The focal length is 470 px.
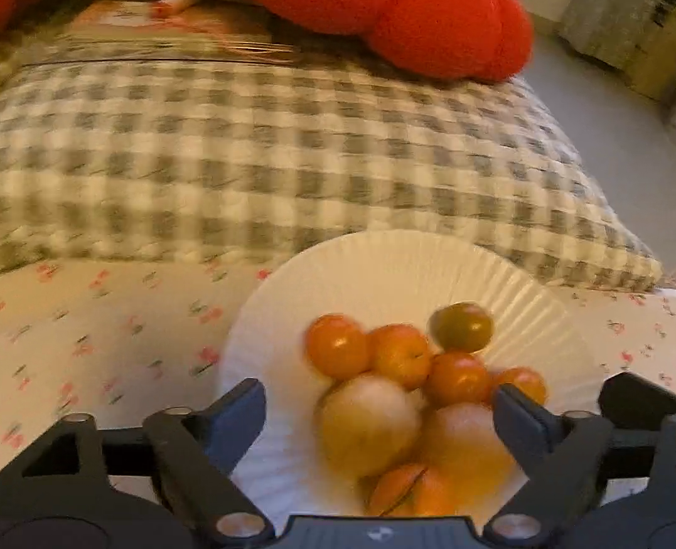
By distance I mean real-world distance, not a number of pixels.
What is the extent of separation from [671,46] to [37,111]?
2.37m

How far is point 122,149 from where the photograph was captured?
0.26 meters

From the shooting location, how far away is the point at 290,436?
0.21 meters

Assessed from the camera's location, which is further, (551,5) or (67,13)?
(551,5)

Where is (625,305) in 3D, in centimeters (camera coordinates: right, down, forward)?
(23.9, 2.5, 33.8)

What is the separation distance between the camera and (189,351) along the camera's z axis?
0.26 meters

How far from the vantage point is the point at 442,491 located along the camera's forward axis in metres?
0.18

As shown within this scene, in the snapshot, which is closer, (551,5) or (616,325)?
(616,325)

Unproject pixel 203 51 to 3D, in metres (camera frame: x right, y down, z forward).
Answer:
(-0.112, -0.179, 0.339)

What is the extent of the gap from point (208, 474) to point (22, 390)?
8.60 inches

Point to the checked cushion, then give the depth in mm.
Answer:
(268, 152), 284 mm

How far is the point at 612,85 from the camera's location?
173.5 cm

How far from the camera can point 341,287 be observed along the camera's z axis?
0.26 metres

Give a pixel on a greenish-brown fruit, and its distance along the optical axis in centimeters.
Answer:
(462, 327), 25.0 centimeters

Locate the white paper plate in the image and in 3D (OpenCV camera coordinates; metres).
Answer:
[395,259], at (0.033, -0.009, 0.273)

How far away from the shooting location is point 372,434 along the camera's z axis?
198mm

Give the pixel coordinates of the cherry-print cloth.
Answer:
(49, 342)

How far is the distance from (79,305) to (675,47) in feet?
7.88

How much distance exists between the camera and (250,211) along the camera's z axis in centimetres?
28.0

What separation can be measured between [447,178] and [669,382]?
247 mm
